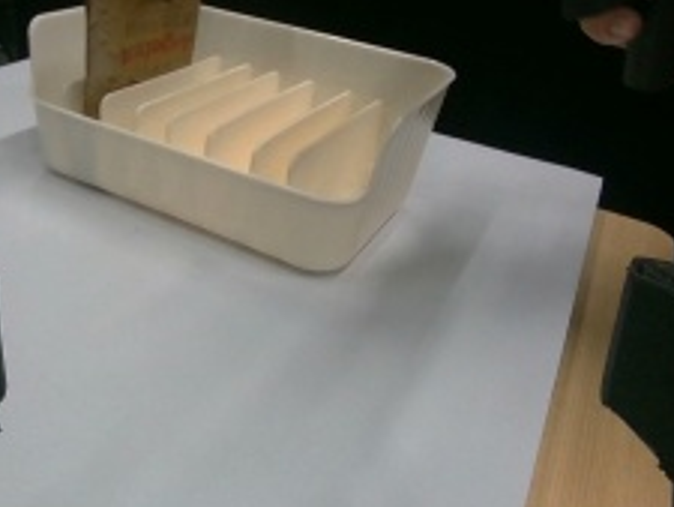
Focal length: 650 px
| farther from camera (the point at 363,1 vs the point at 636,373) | point at 363,1 |
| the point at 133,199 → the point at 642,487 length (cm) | 29.4 |
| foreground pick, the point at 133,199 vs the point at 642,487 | point at 642,487 |
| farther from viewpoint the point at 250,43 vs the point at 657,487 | point at 250,43 |
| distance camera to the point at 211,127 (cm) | 36.9 |
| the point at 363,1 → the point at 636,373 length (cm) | 84.2 |
